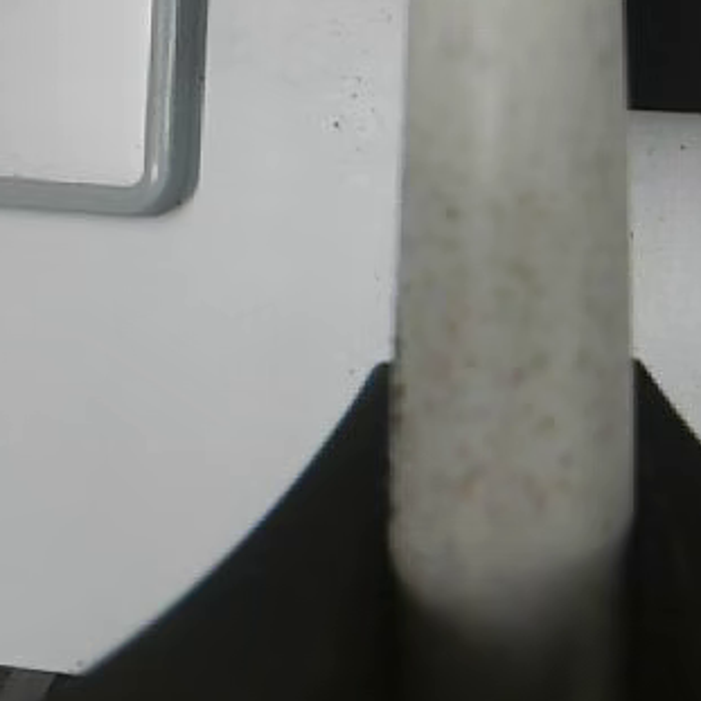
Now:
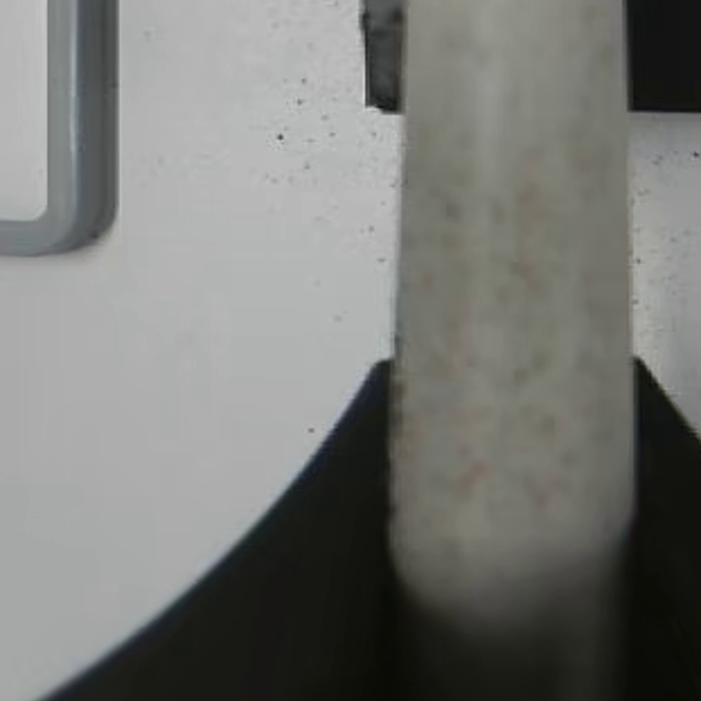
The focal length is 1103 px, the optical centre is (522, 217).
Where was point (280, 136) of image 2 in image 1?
[336, 124]
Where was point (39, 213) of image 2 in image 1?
[135, 180]
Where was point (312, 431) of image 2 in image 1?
[352, 375]
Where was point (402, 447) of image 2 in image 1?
on the gripper
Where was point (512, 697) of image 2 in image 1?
moved
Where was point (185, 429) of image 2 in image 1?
[245, 370]
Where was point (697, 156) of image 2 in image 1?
[683, 150]
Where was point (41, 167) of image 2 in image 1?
[138, 144]
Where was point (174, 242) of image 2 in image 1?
[244, 211]
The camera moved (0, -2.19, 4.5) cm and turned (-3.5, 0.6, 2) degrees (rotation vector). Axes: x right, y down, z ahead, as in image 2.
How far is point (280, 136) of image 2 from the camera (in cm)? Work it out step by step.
Same point in image 1: (336, 124)
Lens distortion: small
Without the rotation = (336, 124) rotated by (3.5, -0.6, -2) degrees = (318, 62)
Parallax in y = 62 - 136 = -74 px
Pixels from centre = 62 - 217 = -155 px
Depth = (focal length * move down - pixels from centre * move ahead) / parallax = (1103 * (-2.19) - (-155) * 4.5) / (-74) = (-2415.57 - (-697.5)) / (-74) = -1718.07 / (-74) = 23.2 cm
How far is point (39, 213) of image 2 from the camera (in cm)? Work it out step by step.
Same point in image 1: (135, 180)
Lens distortion: small
Without the rotation = (135, 180) rotated by (3.5, -0.6, -2) degrees = (118, 126)
Parallax in y = 126 - 213 = -87 px
Pixels from centre = 126 - 217 = -91 px
Depth = (focal length * move down - pixels from centre * move ahead) / parallax = (1103 * (-2.19) - (-91) * 4.5) / (-87) = (-2415.57 - (-409.5)) / (-87) = -2006.07 / (-87) = 23.1 cm
